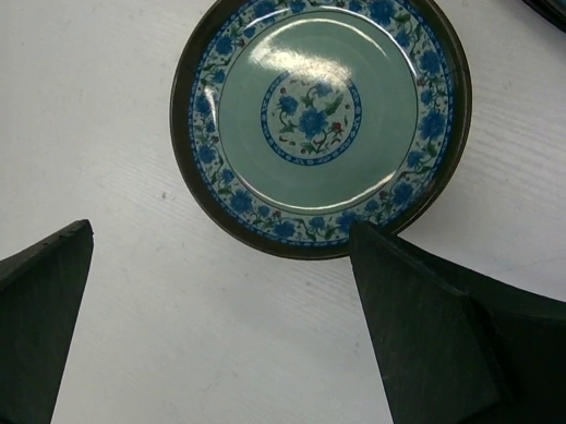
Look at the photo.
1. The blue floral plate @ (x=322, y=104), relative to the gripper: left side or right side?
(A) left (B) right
(B)
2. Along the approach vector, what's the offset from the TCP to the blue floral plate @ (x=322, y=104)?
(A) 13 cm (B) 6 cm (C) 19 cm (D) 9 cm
(D)
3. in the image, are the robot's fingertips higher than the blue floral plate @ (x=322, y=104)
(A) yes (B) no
(B)
